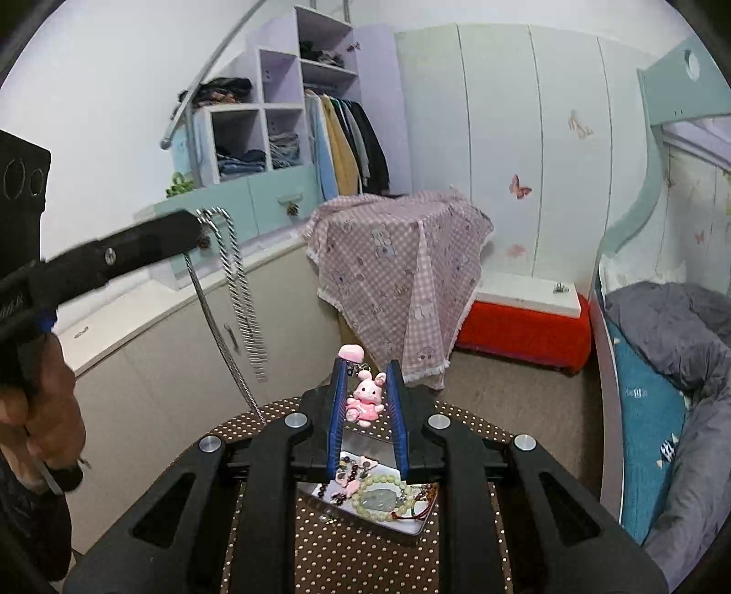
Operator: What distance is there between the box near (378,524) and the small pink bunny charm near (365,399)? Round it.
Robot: ~17 cm
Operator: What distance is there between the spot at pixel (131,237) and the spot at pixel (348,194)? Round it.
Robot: ~125 cm
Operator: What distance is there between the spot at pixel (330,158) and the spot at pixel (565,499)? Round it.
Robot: ~130 cm
